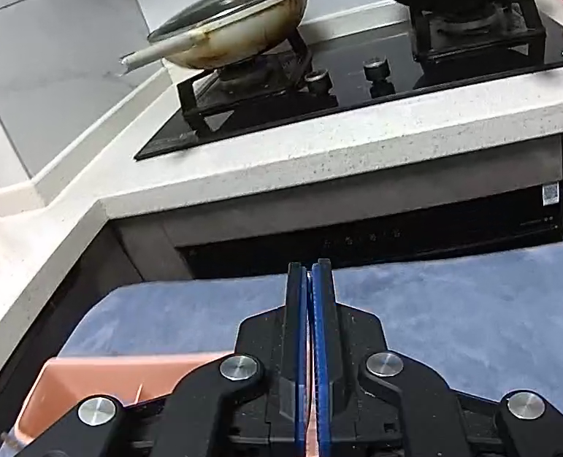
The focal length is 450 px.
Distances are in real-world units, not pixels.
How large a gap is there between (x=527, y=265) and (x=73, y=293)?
57.9 cm

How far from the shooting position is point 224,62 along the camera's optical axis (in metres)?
0.733

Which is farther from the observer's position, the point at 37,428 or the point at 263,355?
the point at 37,428

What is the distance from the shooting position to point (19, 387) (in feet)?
1.586

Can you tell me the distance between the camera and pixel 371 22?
37.41 inches

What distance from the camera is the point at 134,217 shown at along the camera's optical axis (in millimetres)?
698

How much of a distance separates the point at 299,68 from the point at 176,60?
23.3 centimetres

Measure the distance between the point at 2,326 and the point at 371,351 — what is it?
1.769 feet

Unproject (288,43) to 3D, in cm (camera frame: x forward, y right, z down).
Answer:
(93.7, 1.2, -40.5)

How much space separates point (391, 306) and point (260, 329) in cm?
31.3

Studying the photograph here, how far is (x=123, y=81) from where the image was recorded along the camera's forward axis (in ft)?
3.217

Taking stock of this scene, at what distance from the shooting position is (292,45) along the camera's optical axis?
88.4cm

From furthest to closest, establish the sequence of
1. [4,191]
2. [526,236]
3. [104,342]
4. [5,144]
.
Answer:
[4,191], [5,144], [526,236], [104,342]

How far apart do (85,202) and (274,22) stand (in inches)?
16.83

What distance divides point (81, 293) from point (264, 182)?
1.053 feet

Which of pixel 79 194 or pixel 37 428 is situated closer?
pixel 37 428

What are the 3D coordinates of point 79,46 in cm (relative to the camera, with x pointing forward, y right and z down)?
(84.0, -43.9, -37.2)

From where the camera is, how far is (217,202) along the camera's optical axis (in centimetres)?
64.2

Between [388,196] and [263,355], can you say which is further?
[388,196]

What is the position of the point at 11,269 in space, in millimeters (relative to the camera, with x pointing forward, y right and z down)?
(576, -393, 72)

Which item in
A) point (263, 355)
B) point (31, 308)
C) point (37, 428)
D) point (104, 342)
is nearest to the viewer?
point (263, 355)

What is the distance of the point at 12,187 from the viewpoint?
0.724 m

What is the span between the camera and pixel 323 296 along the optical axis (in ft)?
0.347
